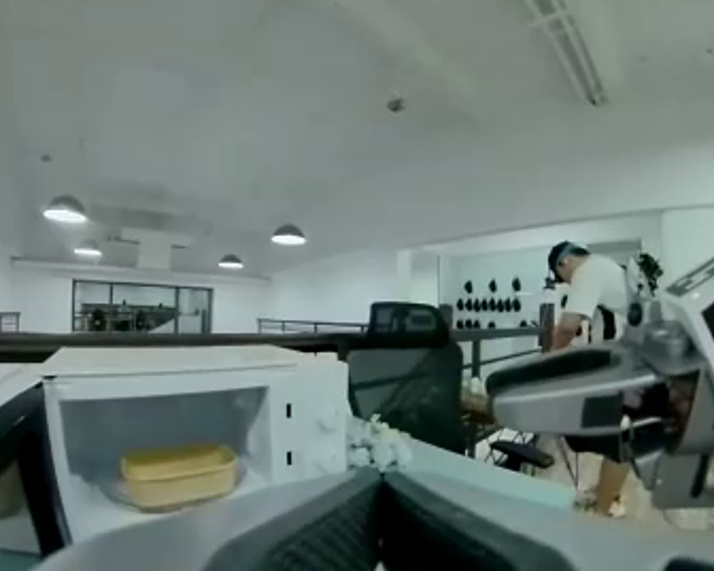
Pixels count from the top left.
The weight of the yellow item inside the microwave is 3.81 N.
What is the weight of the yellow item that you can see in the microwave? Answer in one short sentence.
The yellow item weighs 3.81 N.

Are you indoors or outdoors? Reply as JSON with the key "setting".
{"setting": "indoors"}

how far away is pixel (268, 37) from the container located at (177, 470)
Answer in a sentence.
A straight line from the container located at (177, 470) to pixel (268, 37) would be 327 centimeters long.

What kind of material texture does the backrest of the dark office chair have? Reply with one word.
Mesh

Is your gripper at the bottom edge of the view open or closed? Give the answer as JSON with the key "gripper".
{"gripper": "closed"}

